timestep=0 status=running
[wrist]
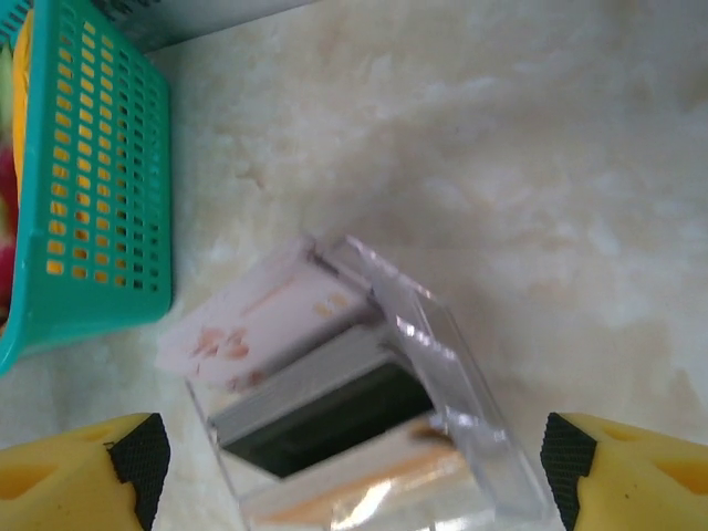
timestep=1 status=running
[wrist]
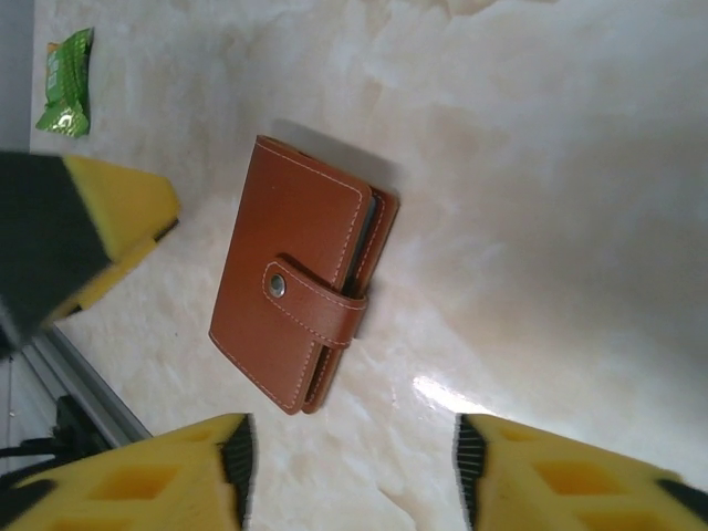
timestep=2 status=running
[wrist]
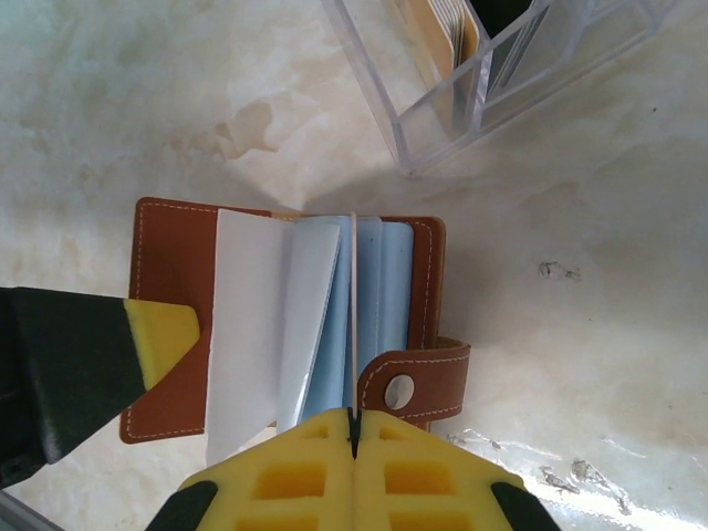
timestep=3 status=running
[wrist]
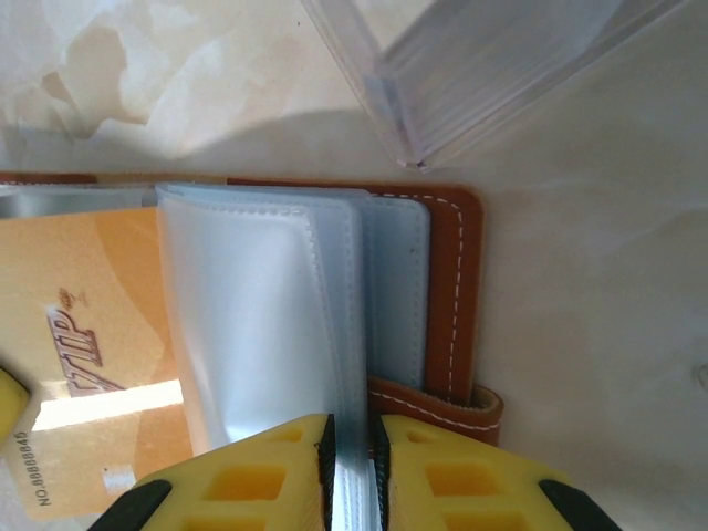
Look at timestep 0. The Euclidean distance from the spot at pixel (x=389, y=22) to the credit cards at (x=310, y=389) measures twenty centimetres.
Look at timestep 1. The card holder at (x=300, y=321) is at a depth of eighteen centimetres.
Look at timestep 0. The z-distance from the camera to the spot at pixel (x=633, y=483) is seven centimetres.
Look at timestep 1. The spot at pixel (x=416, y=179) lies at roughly sixteen centimetres from the camera.
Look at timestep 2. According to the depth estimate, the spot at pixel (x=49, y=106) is thirty-two centimetres from the camera.
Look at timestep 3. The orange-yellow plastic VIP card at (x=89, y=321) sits eleven centimetres from the camera.
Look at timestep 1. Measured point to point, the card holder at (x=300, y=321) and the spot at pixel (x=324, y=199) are five centimetres apart.
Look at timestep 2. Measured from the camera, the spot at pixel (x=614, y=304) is fifteen centimetres away.
